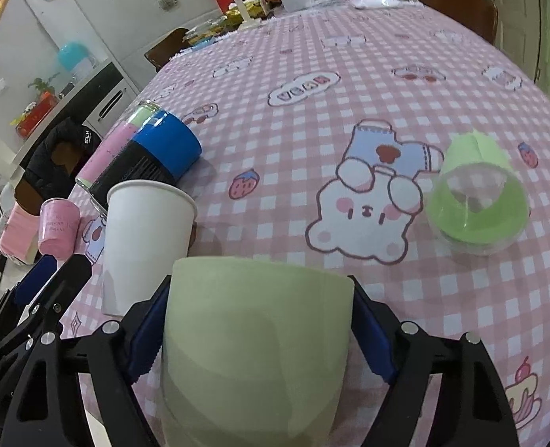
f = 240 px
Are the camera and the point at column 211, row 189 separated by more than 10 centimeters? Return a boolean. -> True
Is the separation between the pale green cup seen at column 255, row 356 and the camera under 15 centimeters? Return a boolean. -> True
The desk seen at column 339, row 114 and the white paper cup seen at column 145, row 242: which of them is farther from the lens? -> desk
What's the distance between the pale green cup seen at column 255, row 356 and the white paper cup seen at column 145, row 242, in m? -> 0.102
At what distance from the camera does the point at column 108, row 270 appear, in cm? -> 12.9
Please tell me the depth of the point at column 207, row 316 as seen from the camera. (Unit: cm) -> 7.5
